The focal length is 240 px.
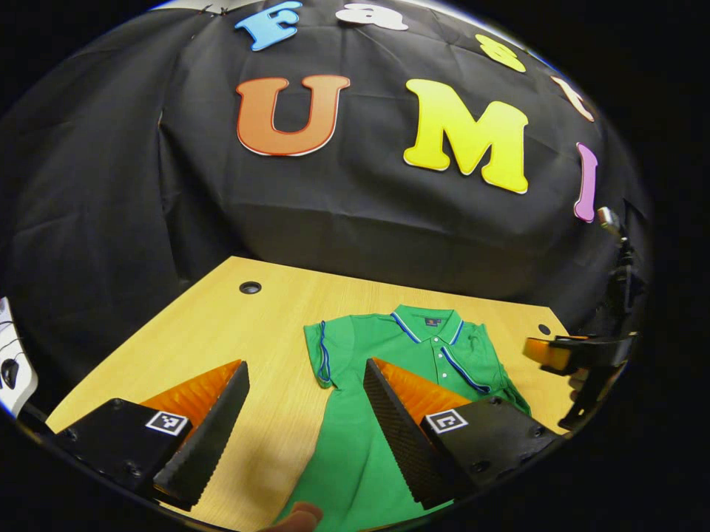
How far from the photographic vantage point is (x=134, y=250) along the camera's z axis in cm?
44.9

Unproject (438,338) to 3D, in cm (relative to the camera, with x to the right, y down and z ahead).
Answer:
(17.3, 16.1, 43.4)

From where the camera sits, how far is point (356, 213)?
55.5 centimetres

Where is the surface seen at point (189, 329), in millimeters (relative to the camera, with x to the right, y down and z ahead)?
(-285, 130, 327)

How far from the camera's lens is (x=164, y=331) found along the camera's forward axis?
300 millimetres

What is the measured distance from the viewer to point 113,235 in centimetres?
37.1

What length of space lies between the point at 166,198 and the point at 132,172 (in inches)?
6.01

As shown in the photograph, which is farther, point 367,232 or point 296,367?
point 367,232

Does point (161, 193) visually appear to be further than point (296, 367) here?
Yes

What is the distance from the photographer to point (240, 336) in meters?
0.354

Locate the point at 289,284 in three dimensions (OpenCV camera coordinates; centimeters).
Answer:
(-15.3, 5.1, 53.9)

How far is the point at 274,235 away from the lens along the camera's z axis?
591mm

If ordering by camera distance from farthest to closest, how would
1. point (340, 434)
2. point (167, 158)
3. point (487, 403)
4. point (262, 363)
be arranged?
point (167, 158) > point (262, 363) > point (340, 434) > point (487, 403)

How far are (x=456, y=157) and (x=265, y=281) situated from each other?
582mm

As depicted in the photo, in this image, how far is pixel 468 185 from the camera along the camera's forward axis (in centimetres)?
50.6

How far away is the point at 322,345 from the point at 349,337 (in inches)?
2.57

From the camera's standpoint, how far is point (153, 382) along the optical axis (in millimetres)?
204

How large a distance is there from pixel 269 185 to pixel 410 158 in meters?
0.354

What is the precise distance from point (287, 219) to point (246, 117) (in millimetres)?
355

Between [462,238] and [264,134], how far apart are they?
23.06 inches

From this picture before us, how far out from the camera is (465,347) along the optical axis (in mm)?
416

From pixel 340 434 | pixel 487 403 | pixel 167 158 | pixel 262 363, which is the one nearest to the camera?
pixel 487 403
